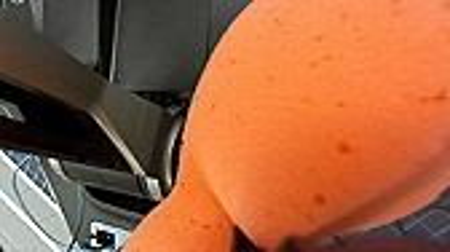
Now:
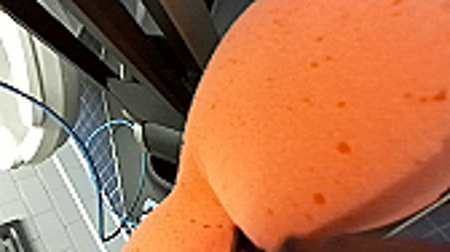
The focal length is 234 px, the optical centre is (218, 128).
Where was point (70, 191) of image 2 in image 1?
[22, 220]
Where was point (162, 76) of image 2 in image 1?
[25, 139]
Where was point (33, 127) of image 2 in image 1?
out of view
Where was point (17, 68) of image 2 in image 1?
out of view
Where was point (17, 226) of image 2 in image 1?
out of view
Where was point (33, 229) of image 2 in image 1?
out of view
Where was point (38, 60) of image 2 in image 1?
out of view
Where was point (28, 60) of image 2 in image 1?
out of view
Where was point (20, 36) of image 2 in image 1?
out of view
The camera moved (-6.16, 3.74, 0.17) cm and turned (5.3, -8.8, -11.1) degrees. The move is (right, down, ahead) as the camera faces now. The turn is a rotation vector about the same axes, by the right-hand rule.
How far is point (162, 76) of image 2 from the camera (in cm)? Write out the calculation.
Same point in image 1: (25, 139)
Lens distortion: small
Without the rotation = (25, 139) rotated by (-5.3, 8.8, 11.1) degrees = (78, 128)
Shift in x = 78 - 162 = -84 px
Pixels from centre = 78 - 218 = -140 px
Depth = (focal length * move right - pixels from centre * move ahead) / shift = (234 * (-6.16) - (-140) * 0.17) / (-84) = (-1441.44 - (-23.8)) / (-84) = -1417.64 / (-84) = 16.9 cm
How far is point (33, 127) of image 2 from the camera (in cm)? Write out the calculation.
Same point in image 1: out of view, so can't triangulate
Estimated depth ≈ 44.0 cm
